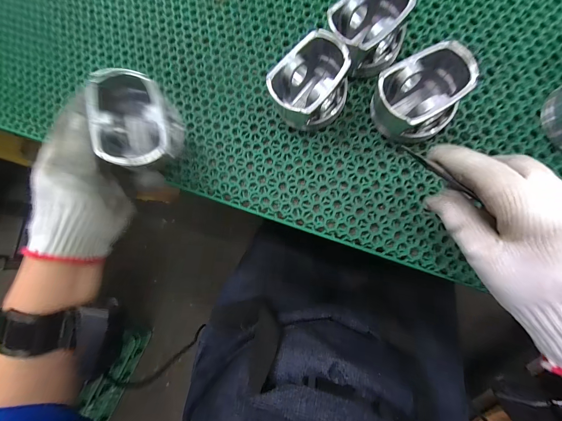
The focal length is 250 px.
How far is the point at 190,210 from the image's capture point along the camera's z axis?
39.87 inches

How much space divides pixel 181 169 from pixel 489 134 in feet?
1.05

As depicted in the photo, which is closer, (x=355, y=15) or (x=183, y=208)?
(x=355, y=15)

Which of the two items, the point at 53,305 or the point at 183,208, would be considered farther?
the point at 183,208

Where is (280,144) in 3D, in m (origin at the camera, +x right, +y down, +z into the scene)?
(-0.001, -0.072, 0.277)

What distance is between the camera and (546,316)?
150mm

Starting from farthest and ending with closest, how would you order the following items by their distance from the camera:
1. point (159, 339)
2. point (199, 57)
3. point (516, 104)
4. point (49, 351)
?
point (159, 339) → point (199, 57) → point (516, 104) → point (49, 351)

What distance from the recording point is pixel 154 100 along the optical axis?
0.726ft

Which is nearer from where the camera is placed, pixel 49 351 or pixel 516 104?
pixel 49 351

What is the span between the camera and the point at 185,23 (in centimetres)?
30.8

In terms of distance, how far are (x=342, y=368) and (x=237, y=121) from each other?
30.3 cm

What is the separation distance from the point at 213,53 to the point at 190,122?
8.7cm

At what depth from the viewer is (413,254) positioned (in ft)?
0.80

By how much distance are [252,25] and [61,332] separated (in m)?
0.37

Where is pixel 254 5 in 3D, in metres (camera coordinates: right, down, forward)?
(-0.031, -0.244, 0.303)

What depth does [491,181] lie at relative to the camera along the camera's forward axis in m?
0.16

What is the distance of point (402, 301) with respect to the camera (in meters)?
0.39

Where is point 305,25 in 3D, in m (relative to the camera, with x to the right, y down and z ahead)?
(0.028, -0.211, 0.290)

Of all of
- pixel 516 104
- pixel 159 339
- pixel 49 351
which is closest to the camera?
pixel 49 351

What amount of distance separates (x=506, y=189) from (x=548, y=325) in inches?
3.33

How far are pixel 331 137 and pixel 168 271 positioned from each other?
0.91 m

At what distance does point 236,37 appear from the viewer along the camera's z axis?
0.30 metres

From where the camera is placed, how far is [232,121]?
28.7 centimetres
